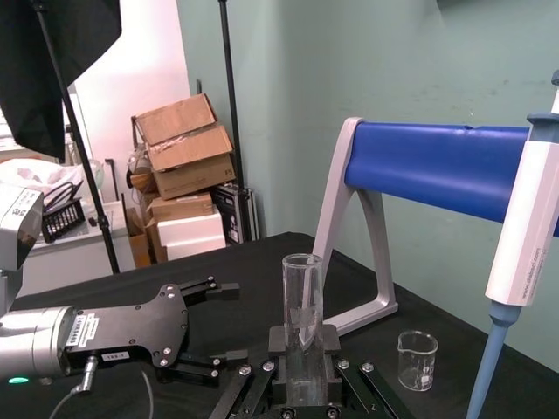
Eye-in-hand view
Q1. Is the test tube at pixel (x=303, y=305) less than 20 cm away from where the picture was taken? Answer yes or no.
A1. yes

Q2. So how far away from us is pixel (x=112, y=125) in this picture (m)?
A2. About 2.370 m.

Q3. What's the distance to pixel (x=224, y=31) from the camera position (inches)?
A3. Estimated at 39.6 in.

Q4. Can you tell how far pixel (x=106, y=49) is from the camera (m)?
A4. It's roughly 1.044 m from the lens.

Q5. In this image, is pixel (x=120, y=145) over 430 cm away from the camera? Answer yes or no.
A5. no

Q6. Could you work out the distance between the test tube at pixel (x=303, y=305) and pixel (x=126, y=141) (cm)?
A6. I'd say 261.1 cm.

